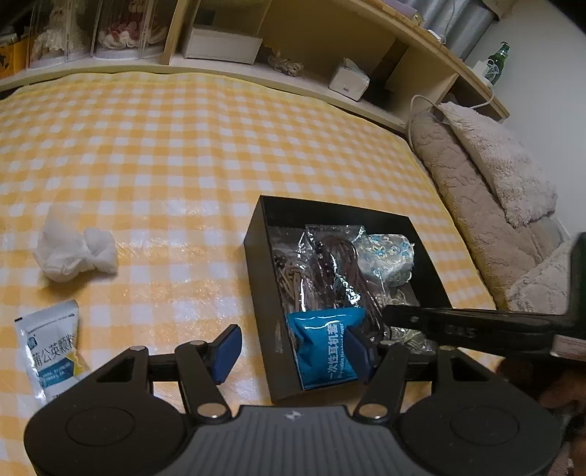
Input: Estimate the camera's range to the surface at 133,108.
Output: Roughly 12.8in.
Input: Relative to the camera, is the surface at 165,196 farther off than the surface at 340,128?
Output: no
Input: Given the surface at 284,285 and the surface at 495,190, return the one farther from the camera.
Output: The surface at 495,190 is further.
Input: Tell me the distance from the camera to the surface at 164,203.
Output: 10.7in.
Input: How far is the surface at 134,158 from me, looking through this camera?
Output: Approximately 11.1in.
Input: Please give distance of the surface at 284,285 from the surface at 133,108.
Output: Somewhere around 14.6in.
